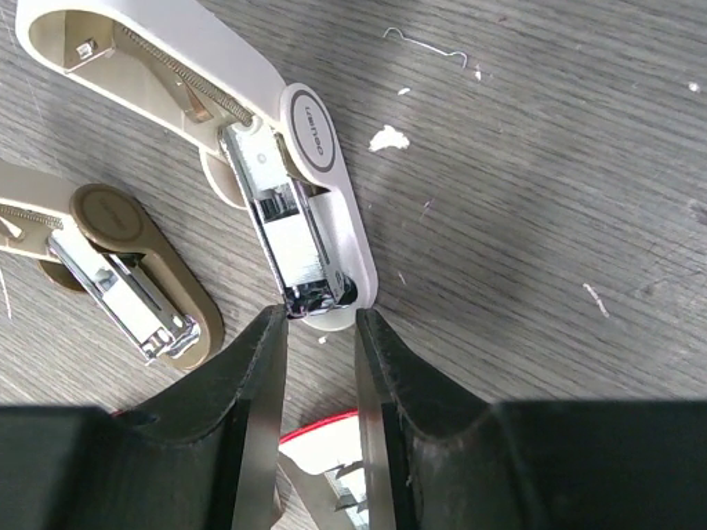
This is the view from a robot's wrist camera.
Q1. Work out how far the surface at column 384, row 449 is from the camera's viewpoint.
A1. approximately 75 millimeters

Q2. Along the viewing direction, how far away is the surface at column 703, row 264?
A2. approximately 124 millimeters

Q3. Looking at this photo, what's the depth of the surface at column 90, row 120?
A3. approximately 176 millimeters

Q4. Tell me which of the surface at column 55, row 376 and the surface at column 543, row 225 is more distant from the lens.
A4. the surface at column 55, row 376

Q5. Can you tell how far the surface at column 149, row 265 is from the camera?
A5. approximately 171 millimeters

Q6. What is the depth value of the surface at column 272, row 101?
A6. approximately 123 millimeters

